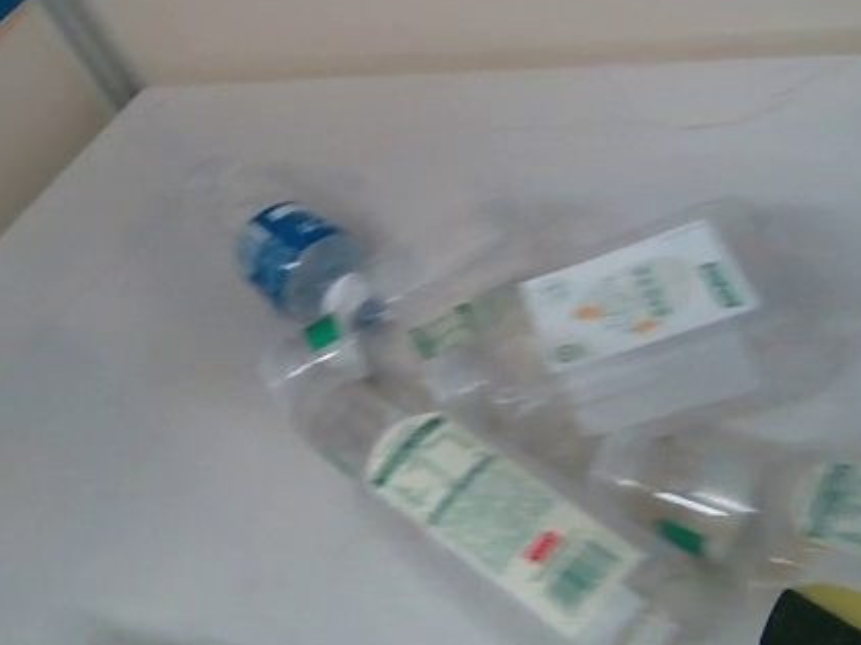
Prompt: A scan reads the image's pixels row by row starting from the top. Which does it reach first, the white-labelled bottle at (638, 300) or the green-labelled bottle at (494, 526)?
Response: the white-labelled bottle

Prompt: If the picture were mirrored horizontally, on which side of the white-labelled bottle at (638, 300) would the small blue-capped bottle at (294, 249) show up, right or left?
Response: right

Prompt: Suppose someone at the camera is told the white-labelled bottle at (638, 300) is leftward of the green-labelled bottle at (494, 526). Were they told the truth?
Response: no

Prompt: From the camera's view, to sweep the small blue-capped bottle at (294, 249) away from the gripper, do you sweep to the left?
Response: yes

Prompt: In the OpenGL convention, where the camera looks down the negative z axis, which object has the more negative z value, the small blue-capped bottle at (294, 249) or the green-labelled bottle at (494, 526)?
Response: the small blue-capped bottle

